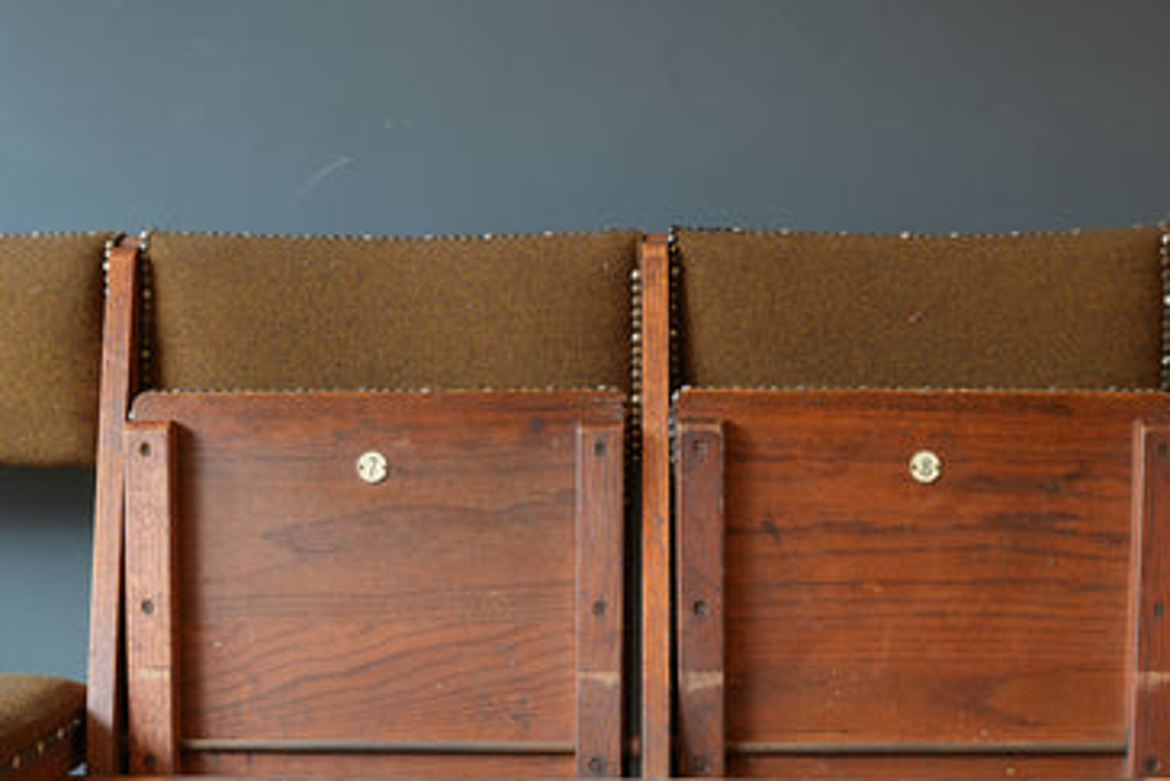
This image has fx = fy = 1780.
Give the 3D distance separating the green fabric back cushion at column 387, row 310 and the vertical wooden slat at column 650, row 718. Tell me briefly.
~0.42 metres

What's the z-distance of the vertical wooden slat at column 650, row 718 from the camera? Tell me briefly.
Approximately 1.43 metres.

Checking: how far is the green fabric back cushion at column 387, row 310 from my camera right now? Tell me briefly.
1.53 metres from the camera.

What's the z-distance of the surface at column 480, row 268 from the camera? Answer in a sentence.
Its depth is about 1.54 metres.

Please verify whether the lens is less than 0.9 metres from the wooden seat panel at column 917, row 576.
no

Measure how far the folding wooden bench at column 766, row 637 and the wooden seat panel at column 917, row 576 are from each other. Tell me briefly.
Roughly 0.13 metres.

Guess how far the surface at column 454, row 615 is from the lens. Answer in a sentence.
Its depth is about 1.44 metres.

